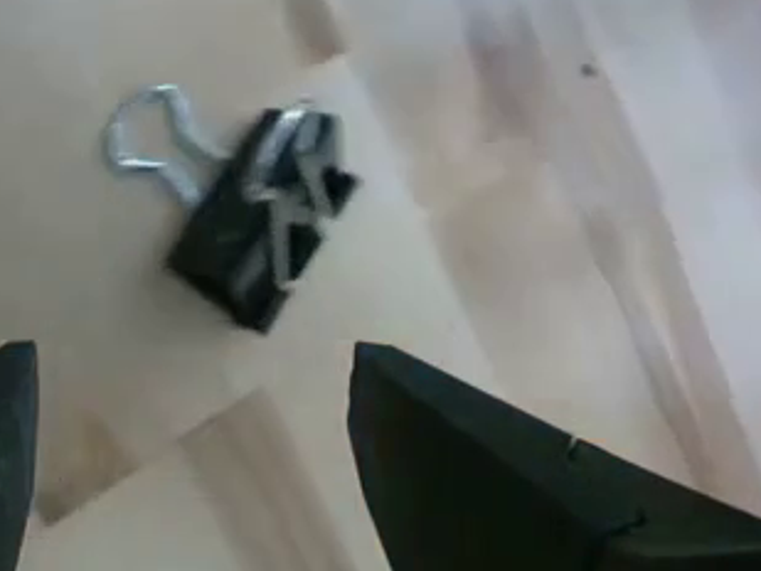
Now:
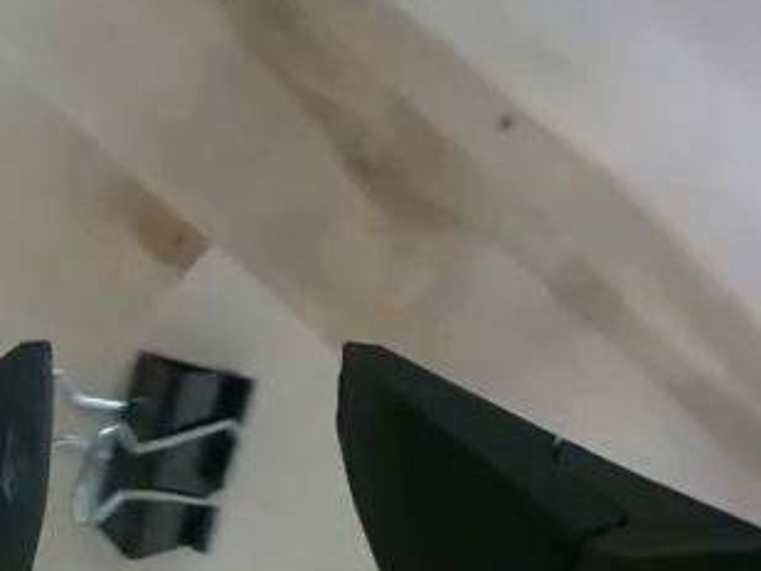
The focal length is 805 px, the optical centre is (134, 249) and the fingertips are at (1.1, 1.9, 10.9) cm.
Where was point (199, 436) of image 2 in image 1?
[304, 207]
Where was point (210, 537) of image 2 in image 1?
[271, 324]
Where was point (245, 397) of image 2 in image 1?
[345, 190]
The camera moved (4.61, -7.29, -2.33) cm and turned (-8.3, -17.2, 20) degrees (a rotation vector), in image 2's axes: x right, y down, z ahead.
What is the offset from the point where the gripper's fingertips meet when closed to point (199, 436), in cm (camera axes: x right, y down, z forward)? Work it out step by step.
In image 1: (304, 207)
Lens distortion: small
Corrected for the turn = (304, 207) rotated by (8.3, 17.2, -20) degrees = (534, -32)
Parallax in y = -32 − 436 = -468 px
Pixels from centre = -32 − 249 = -281 px
Depth = (focal length × move down − pixels from centre × move ahead) ÷ parallax = (805 × (-7.29) − (-281) × (-2.33)) ÷ (-468) = (-5868.45 − 654.73) ÷ (-468) = -6523.18 ÷ (-468) = 13.9 cm
Right of the camera = (x − centre x) × depth ÷ focal length = (199 − 134) × 13.9 ÷ 805 = 1.1 cm
Down from the camera = (y − centre y) × depth ÷ focal length = (436 − 249) × 13.9 ÷ 805 = 3.2 cm
Offset = (right, down, depth) − fingertips = (1.1, 3.2, 13.9) − (1.1, 1.9, 10.9) = (0.0, 1.3, 3.0) cm
Would the fingertips close on that exact spot? no
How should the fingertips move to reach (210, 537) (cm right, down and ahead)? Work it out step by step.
In image 1: (271, 324)
Lens distortion: small
Corrected for the turn = (271, 324) rotated by (8.3, 17.2, -20) degrees = (536, 108)
Parallax in y = 108 − 537 = -429 px
Pixels from centre = 108 − 249 = -141 px
Depth = (focal length × move down − pixels from centre × move ahead) ÷ parallax = (805 × (-7.29) − (-141) × (-2.33)) ÷ (-429) = (-5868.45 − 328.53) ÷ (-429) = -6196.98 ÷ (-429) = 14.4 cm
Right of the camera = (x − centre x) × depth ÷ focal length = (210 − 134) × 14.4 ÷ 805 = 1.4 cm
Down from the camera = (y − centre y) × depth ÷ focal length = (537 − 249) × 14.4 ÷ 805 = 5.2 cm
Offset = (right, down, depth) − fingertips = (1.4, 5.2, 14.4) − (1.1, 1.9, 10.9) = (0.3, 3.3, 3.5) cm
Would the fingertips close on that exact spot? no
